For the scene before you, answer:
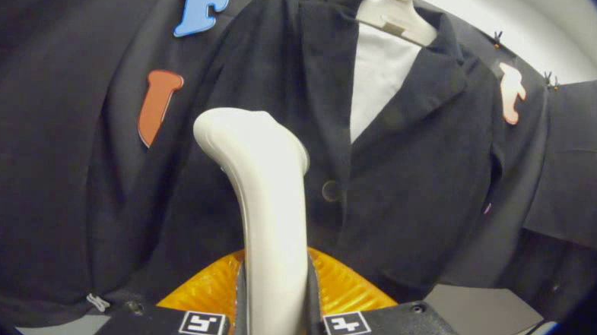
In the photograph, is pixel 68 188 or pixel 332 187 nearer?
pixel 332 187

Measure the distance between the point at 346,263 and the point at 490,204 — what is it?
218 millimetres

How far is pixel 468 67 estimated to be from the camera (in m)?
0.252

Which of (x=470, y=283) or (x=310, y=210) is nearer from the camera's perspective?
(x=310, y=210)

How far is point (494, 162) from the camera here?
24.9 centimetres

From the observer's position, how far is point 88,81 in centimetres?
53.8

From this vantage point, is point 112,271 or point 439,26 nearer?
point 439,26

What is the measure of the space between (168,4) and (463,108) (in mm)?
1005

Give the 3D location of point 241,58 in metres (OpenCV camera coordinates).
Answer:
(-0.060, -0.134, 0.238)

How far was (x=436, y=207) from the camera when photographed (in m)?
0.238

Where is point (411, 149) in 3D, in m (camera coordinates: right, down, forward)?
(0.114, -0.020, 0.233)

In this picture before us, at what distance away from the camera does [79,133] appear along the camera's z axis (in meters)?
0.577

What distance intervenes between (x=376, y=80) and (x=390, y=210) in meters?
0.154

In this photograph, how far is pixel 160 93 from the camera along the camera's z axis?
667 mm

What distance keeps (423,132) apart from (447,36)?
0.553 feet

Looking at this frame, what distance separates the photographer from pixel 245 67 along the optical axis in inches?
9.24

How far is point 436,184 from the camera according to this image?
23.8 cm

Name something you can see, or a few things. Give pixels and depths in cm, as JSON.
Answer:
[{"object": "dark jacket", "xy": [396, 178], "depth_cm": 23.3}]
